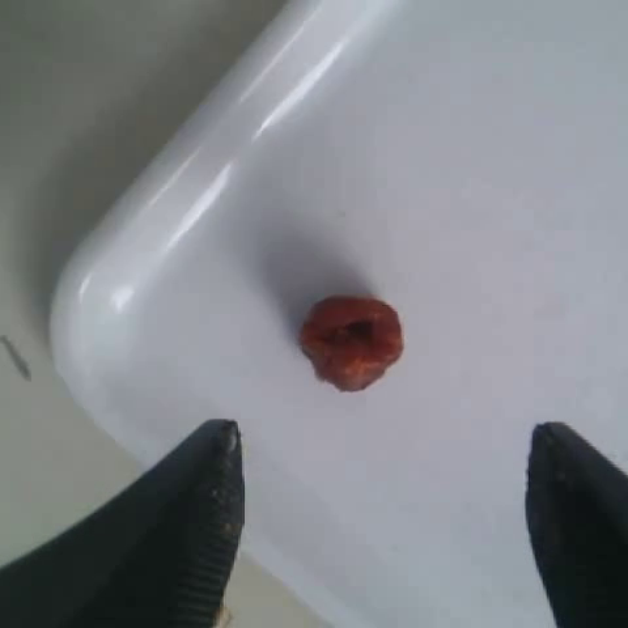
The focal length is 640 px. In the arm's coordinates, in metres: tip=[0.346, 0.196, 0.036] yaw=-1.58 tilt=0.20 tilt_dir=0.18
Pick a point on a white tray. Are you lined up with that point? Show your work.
White tray: pixel (204, 170)
Going straight down, the gripper lands at: (387, 376)
Offset right in the picture: about -0.049 m
Offset up in the picture: about 0.053 m
Picture right, in the arm's axes = (cos(yaw), sin(yaw)) = (cos(-1.58), sin(-1.58)) = (-0.009, -1.000)
Picture up, in the arm's axes = (-sin(yaw), cos(yaw)) = (1.000, -0.009)
Move = offset right * picture right + offset up * picture up = -0.049 * (-0.009, -1.000) + 0.053 * (1.000, -0.009) = (0.053, 0.049) m
Goal = tip + move = (0.346, 0.196) + (0.053, 0.049) = (0.399, 0.245) m
Distance to move = sqrt(0.053^2 + 0.049^2) = 0.072 m
Lined up (within 0.02 m)? 0.072 >= 0.02, so no
